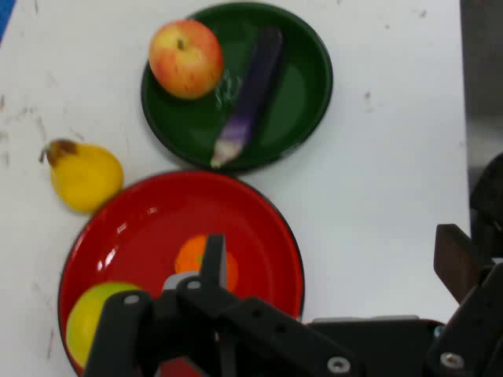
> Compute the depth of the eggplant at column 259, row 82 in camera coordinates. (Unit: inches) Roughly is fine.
20 in.
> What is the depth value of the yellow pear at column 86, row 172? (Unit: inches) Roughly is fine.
19 in.
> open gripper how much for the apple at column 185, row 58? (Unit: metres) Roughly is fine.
0.08 m.
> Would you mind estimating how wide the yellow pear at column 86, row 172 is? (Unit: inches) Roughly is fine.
3 in.
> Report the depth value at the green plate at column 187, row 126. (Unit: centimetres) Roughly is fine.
55 cm.
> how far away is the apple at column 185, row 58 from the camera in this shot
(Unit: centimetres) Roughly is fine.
51 cm.
